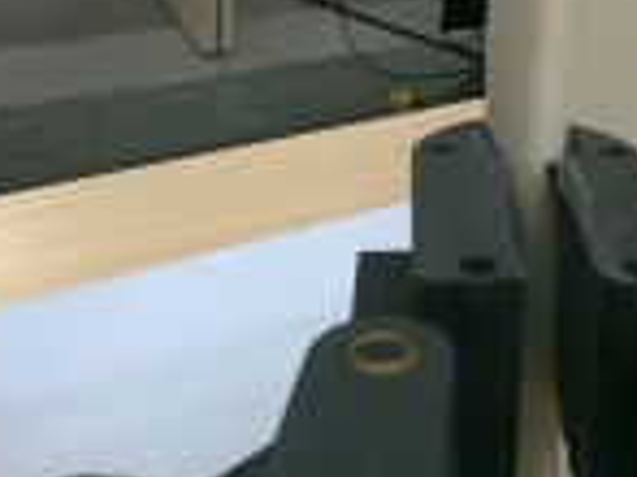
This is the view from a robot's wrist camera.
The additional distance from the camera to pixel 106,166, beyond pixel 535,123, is 57.9 inches.
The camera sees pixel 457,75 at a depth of 74.2 inches.
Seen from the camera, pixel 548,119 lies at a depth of 4.3 inches.
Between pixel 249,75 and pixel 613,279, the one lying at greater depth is pixel 249,75.
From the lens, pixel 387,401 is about 2.6 inches away.
